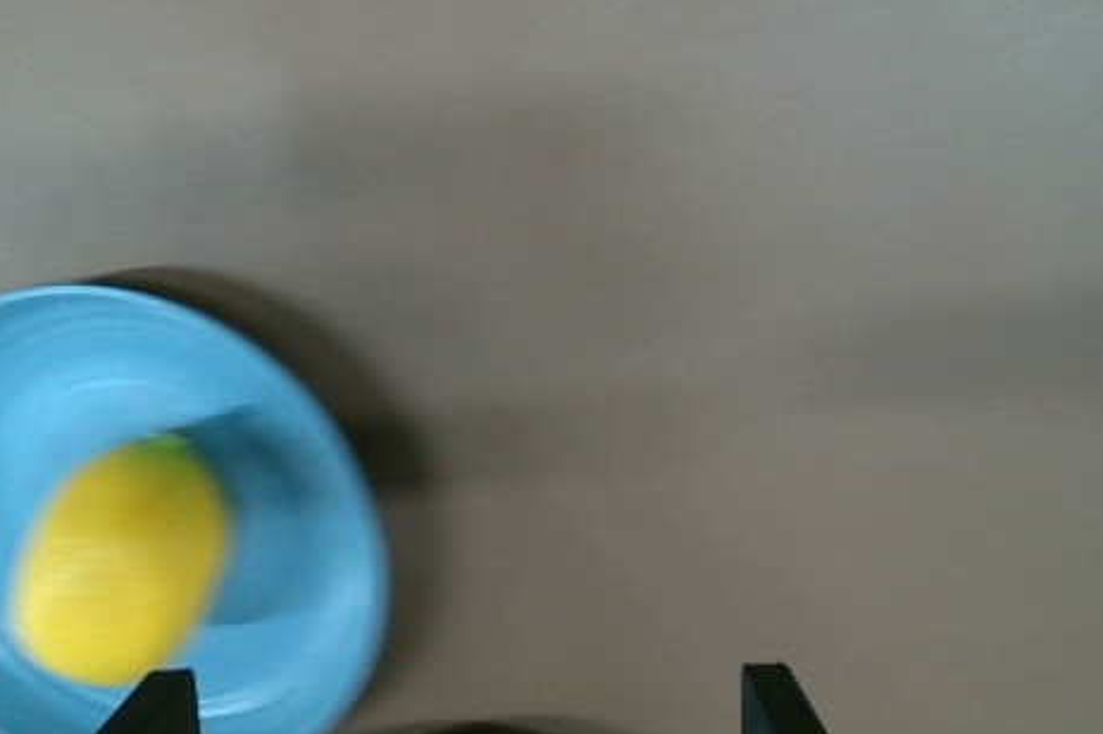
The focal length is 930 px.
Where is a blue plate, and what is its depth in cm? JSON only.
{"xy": [48, 375], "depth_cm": 32.9}
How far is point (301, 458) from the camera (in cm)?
32.3
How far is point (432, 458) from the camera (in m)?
0.327
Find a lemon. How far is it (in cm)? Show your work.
Location: (125, 563)
Opposite edges: (76, 678), (173, 435)
Size in the image = sqrt((173 - 76)^2 + (678 - 435)^2) = 262 px
Actual size ≈ 8.3 cm
Depth = focal length * actual size / size in the image = 930 * 8.3 / 262 = 29.5 cm
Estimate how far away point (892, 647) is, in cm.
32.4
